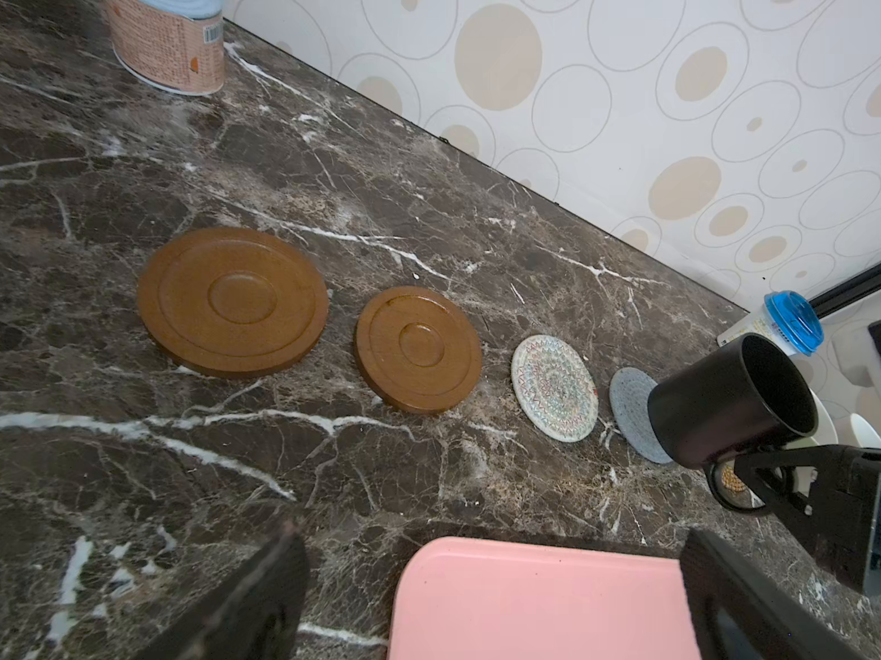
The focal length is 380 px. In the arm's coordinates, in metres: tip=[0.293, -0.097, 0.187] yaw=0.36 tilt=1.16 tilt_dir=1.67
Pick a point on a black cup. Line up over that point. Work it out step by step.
Black cup: pixel (735, 403)
Where the gripper would land: (340, 597)
Error right in the picture ≈ 0.227 m
Error up in the picture ≈ 0.112 m
Picture right, in the arm's axes = (cos(yaw), sin(yaw)) = (cos(0.36), sin(0.36)) = (0.936, 0.352)
Picture up, in the arm's axes = (-sin(yaw), cos(yaw)) = (-0.352, 0.936)
Move = error right · picture right + error up · picture up = 0.227 · (0.936, 0.352) + 0.112 · (-0.352, 0.936) = (0.173, 0.185) m
New position = tip + move = (0.293, -0.097) + (0.173, 0.185) = (0.466, 0.088) m
Length of the move = √(0.173² + 0.185²) = 0.253 m
Lined up to begin with (within 0.02 m)? 0.253 ≥ 0.02, so no
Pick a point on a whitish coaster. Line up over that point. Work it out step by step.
Whitish coaster: pixel (551, 377)
Where the gripper would land: (340, 597)
Error right in the picture ≈ 0.161 m
Error up in the picture ≈ 0.178 m
Picture right, in the arm's axes = (cos(yaw), sin(yaw)) = (cos(0.36), sin(0.36)) = (0.936, 0.352)
Picture up, in the arm's axes = (-sin(yaw), cos(yaw)) = (-0.352, 0.936)
Move = error right · picture right + error up · picture up = 0.161 · (0.936, 0.352) + 0.178 · (-0.352, 0.936) = (0.088, 0.223) m
New position = tip + move = (0.293, -0.097) + (0.088, 0.223) = (0.381, 0.126) m
Length of the move = √(0.088² + 0.223²) = 0.240 m
Lined up to begin with (within 0.02 m)? 0.240 ≥ 0.02, so no
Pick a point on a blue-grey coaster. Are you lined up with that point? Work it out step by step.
Blue-grey coaster: pixel (630, 387)
Where the gripper would land: (340, 597)
Error right in the picture ≈ 0.277 m
Error up in the picture ≈ 0.198 m
Picture right, in the arm's axes = (cos(yaw), sin(yaw)) = (cos(0.36), sin(0.36)) = (0.936, 0.352)
Picture up, in the arm's axes = (-sin(yaw), cos(yaw)) = (-0.352, 0.936)
Move = error right · picture right + error up · picture up = 0.277 · (0.936, 0.352) + 0.198 · (-0.352, 0.936) = (0.190, 0.283) m
New position = tip + move = (0.293, -0.097) + (0.190, 0.283) = (0.483, 0.186) m
Length of the move = √(0.190² + 0.283²) = 0.341 m
Lined up (within 0.02 m)? 0.341 ≥ 0.02, so no
